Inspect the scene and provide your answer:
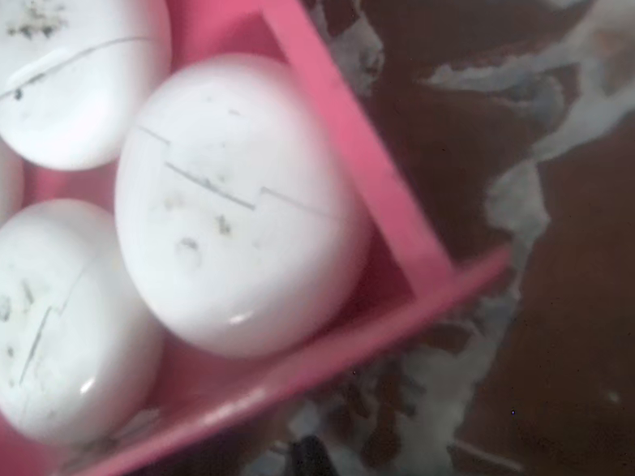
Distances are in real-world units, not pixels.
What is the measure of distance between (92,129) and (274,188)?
0.134 feet

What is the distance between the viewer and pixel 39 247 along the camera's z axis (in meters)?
0.106

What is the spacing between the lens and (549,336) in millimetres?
97

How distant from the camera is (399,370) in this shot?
10.7cm

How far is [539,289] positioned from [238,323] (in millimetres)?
49

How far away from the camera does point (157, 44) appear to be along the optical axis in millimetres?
103

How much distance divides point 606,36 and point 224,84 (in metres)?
0.061

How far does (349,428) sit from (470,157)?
5.2cm

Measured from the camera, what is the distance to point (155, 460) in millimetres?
88

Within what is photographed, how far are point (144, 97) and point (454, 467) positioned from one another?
8.3 centimetres

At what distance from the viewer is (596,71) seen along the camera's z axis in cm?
9.2

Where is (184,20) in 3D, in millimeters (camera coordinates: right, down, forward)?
(-30, -45, 114)

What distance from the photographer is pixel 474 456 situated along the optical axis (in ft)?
0.337

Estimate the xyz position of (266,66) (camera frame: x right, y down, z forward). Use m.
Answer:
(-0.009, -0.027, 0.090)

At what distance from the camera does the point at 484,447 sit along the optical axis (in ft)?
0.334

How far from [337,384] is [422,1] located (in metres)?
0.070

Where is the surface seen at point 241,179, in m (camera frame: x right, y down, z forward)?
(-0.013, -0.009, 0.089)

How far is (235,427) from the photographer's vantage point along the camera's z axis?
123mm
